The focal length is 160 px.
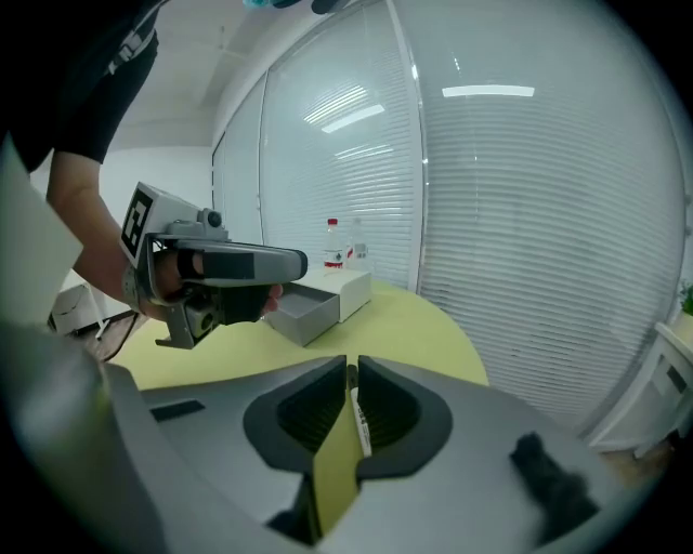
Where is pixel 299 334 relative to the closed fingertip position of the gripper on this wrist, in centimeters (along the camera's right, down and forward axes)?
(-7.9, 5.2, 16.3)

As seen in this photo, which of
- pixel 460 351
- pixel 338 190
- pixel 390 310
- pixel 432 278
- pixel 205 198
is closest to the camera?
pixel 460 351

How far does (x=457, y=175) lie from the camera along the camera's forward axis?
1.315 ft

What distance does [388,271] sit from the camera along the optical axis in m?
0.63

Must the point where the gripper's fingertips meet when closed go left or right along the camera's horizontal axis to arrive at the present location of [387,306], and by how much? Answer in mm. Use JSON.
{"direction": "right", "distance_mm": 109}

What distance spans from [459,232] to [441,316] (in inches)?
10.95

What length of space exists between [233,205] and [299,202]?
1179mm

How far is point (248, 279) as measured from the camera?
11.4 cm

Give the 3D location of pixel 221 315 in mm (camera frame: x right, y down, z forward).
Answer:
(-125, 40, 135)

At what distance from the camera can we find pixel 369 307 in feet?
1.38

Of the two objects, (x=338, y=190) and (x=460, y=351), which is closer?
(x=460, y=351)

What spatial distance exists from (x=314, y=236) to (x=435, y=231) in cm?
57.3

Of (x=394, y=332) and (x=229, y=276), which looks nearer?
(x=229, y=276)

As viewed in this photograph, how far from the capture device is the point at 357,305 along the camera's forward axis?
1.310 ft

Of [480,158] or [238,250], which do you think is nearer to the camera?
[238,250]

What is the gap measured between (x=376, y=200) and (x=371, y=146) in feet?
0.71

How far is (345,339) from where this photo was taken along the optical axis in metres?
0.30

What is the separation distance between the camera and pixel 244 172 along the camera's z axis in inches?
45.55

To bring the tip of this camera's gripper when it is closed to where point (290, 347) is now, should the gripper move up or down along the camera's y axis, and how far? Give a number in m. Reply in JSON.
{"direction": "down", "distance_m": 0.083}

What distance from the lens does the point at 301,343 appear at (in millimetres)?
277

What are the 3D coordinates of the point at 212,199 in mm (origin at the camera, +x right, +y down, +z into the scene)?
(-2174, -1209, 2033)

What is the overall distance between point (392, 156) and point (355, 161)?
15.7 cm

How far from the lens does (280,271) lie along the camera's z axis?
123mm

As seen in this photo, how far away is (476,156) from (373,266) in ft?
1.74

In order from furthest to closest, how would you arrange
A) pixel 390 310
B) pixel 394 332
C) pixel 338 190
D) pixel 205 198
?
pixel 205 198 → pixel 338 190 → pixel 390 310 → pixel 394 332

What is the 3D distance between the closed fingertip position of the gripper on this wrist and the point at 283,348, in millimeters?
226

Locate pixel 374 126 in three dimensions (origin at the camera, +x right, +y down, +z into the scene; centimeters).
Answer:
(9.7, -56.8, 49.0)
